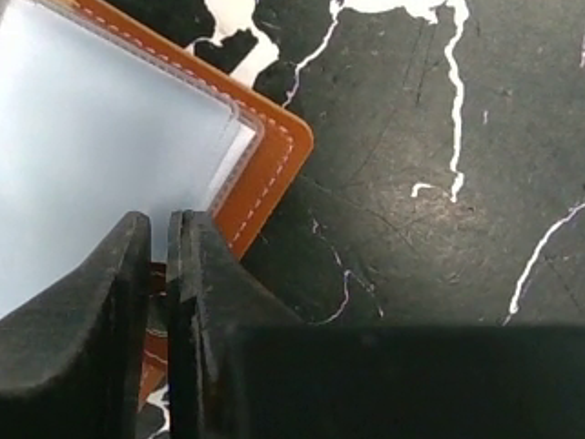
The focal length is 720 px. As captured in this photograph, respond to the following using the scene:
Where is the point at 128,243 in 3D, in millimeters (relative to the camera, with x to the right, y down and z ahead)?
(-28, 4, 122)

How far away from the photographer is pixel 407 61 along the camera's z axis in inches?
5.96

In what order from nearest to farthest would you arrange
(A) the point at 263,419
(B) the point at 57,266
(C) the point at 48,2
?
1. (A) the point at 263,419
2. (C) the point at 48,2
3. (B) the point at 57,266

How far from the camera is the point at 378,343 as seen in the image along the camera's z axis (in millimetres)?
36

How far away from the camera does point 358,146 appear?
6.26 inches

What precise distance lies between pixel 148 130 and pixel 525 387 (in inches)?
4.76

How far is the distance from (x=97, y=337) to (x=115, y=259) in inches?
1.20

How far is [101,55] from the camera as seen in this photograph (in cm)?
14.0

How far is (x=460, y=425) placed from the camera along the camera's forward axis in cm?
3.4

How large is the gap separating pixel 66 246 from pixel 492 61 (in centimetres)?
10.0

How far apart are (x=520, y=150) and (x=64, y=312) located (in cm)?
10.9

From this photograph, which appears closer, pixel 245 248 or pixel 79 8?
pixel 79 8

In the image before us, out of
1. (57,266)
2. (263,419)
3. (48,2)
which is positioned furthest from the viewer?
(57,266)

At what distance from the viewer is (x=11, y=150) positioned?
5.86 inches

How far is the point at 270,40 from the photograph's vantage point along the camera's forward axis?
0.489 feet

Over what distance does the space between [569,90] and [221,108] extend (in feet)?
0.237

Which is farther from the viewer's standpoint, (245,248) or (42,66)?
(245,248)

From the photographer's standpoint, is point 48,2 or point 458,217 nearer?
point 48,2

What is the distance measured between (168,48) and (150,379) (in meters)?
0.082

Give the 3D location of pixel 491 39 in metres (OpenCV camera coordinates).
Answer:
(0.040, -0.037, 0.150)

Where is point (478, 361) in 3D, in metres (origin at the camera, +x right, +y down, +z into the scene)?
(0.009, 0.007, 0.036)

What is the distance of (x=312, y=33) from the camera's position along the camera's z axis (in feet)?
0.487

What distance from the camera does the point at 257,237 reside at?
16.8 centimetres
